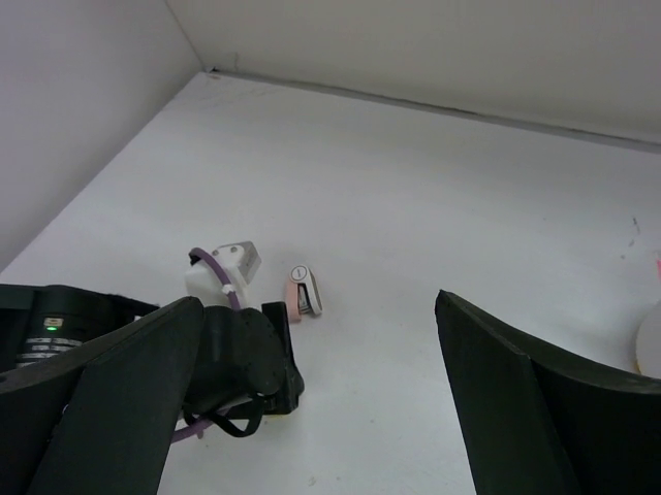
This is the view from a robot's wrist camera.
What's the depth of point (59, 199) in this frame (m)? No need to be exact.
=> 0.75 meters.
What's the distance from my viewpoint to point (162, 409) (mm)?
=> 114 millimeters.
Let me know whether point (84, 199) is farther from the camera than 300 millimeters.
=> Yes.
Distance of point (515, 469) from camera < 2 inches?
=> No.
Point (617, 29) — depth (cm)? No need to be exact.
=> 46 centimeters.
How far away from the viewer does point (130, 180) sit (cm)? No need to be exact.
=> 73 centimeters.
